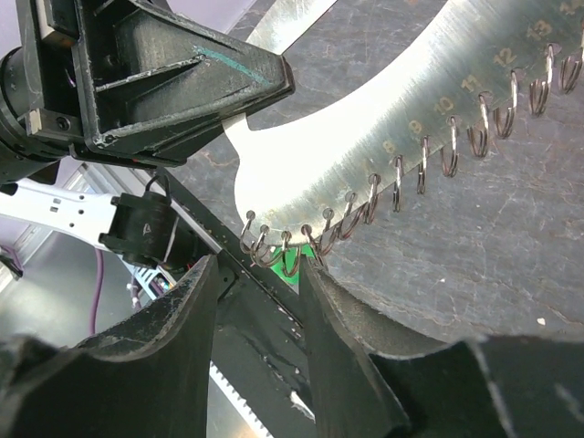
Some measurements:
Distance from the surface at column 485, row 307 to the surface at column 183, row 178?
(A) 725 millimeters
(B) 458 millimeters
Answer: B
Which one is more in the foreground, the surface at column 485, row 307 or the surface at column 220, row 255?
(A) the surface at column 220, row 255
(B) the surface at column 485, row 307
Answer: B
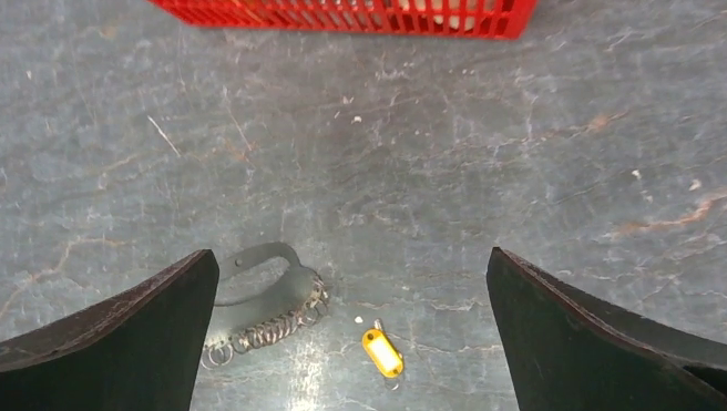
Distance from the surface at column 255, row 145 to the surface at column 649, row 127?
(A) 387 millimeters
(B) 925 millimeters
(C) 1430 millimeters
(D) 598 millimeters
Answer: A
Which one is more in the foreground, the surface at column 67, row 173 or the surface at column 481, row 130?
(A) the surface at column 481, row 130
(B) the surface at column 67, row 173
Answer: A
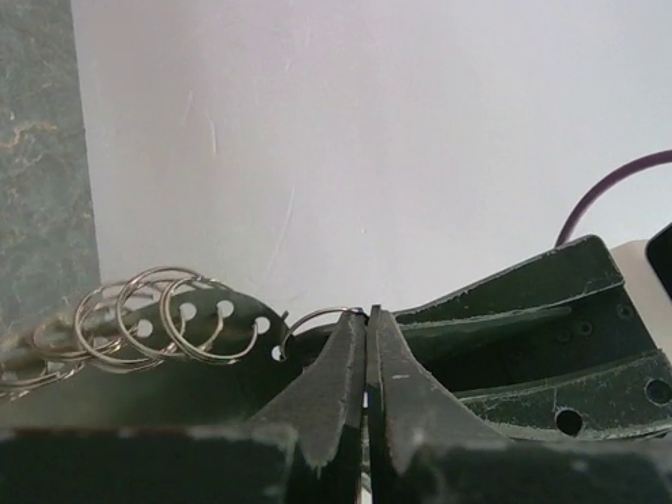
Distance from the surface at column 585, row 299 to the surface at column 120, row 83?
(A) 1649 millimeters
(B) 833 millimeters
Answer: B
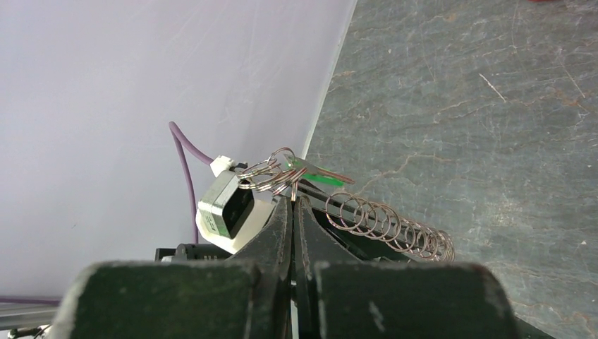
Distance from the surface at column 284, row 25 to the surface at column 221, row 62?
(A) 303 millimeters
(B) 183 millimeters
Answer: B
